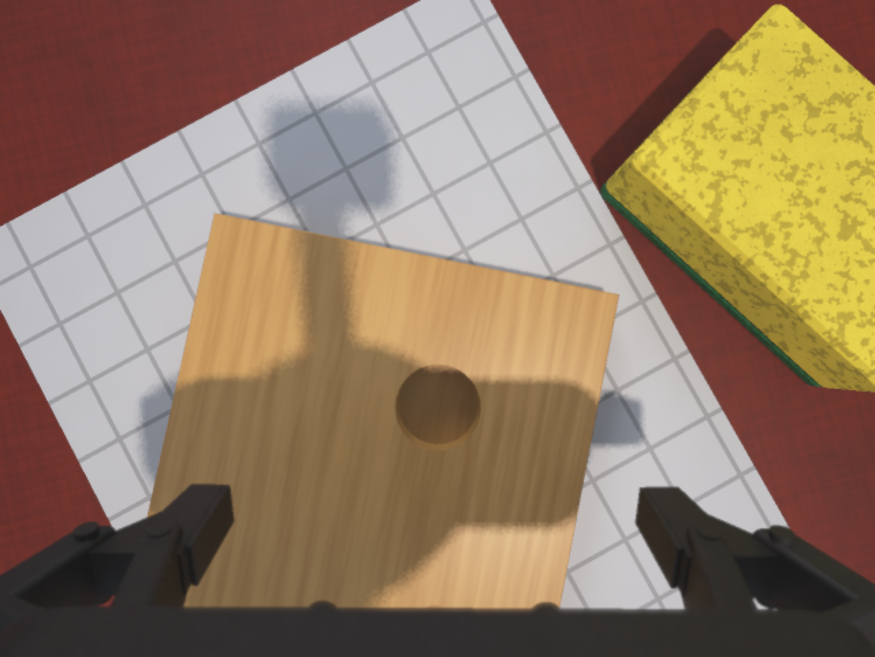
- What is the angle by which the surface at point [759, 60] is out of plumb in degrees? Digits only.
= 90
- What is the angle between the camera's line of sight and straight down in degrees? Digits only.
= 2
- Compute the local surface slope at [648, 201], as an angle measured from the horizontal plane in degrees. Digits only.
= 90
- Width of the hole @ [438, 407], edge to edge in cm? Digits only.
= 2.9
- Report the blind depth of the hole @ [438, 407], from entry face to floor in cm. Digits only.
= 1.2
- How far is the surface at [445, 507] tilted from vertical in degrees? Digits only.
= 90
